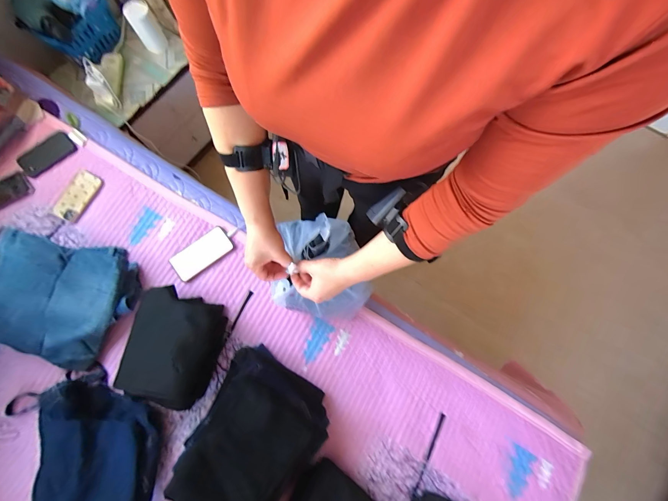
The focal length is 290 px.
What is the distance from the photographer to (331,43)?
0.630 feet

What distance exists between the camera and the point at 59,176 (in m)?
0.817

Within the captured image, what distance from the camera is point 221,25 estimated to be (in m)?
0.227

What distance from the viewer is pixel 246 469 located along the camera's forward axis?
551 millimetres

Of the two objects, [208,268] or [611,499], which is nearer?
[208,268]

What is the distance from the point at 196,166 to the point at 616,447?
2.126 meters

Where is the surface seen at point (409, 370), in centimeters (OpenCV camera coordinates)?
(19.0, 30.1, 73.3)

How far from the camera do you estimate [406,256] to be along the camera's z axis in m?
0.404

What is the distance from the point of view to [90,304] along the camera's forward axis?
676 millimetres

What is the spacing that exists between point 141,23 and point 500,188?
1225mm

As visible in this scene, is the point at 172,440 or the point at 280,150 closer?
the point at 280,150

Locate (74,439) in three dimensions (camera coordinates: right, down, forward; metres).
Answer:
(-0.540, 0.393, 0.607)

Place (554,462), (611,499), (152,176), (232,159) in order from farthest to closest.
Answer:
1. (611,499)
2. (152,176)
3. (554,462)
4. (232,159)

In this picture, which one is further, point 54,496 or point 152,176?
point 152,176

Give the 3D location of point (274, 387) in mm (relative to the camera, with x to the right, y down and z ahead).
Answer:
(-124, 284, 607)

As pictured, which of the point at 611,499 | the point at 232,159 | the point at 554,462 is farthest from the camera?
the point at 611,499

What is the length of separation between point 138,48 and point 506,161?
129.7 cm

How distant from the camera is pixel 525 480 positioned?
681 millimetres

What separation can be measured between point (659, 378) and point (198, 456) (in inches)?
75.78

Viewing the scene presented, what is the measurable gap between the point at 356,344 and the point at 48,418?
68.0cm

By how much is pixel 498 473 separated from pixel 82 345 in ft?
3.331

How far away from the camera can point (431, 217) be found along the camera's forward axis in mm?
364

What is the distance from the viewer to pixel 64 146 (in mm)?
835
